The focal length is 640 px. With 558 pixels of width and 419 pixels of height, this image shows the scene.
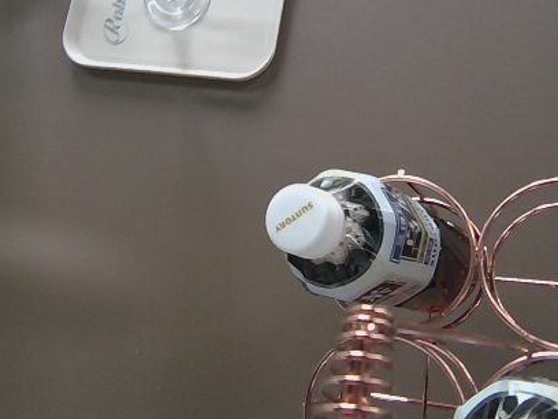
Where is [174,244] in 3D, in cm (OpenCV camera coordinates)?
(-9.5, 3.1, 58.1)

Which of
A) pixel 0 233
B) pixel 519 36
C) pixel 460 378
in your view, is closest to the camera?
pixel 460 378

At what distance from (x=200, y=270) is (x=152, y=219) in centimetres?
6.7

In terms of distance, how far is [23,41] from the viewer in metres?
0.652

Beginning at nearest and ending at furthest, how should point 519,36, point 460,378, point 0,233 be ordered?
point 460,378, point 519,36, point 0,233

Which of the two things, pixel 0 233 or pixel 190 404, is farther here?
pixel 0 233

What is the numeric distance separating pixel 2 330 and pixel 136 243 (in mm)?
149

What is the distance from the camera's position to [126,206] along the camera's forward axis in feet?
1.958

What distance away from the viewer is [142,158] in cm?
60.2

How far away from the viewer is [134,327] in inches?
22.65

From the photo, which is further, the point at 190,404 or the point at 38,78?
the point at 38,78

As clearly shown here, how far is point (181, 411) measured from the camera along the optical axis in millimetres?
554

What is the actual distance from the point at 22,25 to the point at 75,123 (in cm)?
13.2

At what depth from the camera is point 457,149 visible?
54.4cm

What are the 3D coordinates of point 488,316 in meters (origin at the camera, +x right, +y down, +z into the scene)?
(0.169, 0.086, 0.516)

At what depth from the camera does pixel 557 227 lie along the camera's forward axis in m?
0.517

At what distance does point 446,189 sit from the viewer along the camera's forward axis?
0.540 m

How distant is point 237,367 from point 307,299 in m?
0.083

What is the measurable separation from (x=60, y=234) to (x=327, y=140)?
0.266 m

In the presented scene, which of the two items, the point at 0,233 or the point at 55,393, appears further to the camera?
the point at 0,233

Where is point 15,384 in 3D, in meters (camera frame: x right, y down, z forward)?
(-0.237, 0.157, 0.588)

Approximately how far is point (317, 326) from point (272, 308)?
0.137ft

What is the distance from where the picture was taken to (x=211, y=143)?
1.937ft
